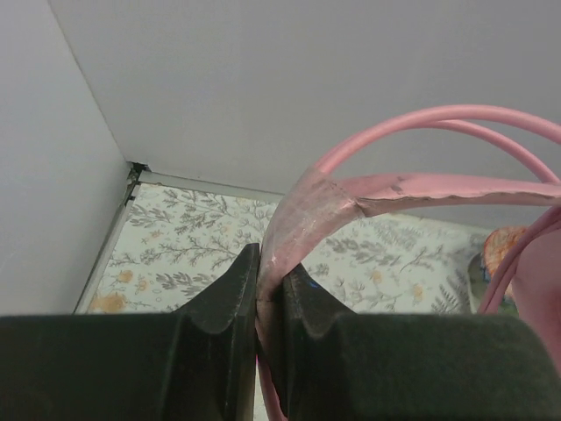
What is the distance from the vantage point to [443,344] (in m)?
0.03

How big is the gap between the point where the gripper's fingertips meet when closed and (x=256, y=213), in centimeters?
36.9

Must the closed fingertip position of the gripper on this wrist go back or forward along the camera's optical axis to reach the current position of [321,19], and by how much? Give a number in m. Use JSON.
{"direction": "forward", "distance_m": 0.177}

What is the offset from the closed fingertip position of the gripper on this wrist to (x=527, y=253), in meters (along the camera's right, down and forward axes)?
(0.119, 0.000, 0.008)

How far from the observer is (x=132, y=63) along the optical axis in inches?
15.63

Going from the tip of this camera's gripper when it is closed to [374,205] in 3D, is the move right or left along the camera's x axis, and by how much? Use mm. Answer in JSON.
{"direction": "right", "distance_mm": 35}

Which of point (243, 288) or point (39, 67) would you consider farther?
point (39, 67)

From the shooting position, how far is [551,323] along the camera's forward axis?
14.5 centimetres

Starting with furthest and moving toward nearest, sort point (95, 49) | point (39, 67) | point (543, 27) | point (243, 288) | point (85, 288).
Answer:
point (85, 288) > point (95, 49) > point (39, 67) > point (543, 27) > point (243, 288)

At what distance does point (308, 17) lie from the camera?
1.070 ft

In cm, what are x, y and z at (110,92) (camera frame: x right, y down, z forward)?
(-20.9, -15.5, 43.8)

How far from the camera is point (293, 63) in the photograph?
0.37 meters

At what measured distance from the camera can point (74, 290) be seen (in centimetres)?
45.3

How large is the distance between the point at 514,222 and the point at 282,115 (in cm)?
39.3

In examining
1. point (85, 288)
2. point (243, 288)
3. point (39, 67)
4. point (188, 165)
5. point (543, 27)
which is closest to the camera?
point (243, 288)

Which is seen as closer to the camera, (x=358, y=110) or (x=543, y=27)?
(x=543, y=27)

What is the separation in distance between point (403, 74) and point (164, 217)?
0.36 metres

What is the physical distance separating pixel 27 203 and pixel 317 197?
0.37 metres

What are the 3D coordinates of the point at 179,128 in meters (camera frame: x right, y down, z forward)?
(-0.131, -0.118, 0.476)

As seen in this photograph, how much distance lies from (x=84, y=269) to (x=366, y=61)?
438mm

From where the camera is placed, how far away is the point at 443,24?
0.31m

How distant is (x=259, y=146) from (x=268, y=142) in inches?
0.67

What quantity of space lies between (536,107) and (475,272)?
0.21 meters

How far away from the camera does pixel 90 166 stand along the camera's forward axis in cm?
46.3

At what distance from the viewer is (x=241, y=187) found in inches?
21.93

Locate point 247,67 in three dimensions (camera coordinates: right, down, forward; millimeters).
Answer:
(-29, -162, 382)

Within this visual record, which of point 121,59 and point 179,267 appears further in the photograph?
point 179,267
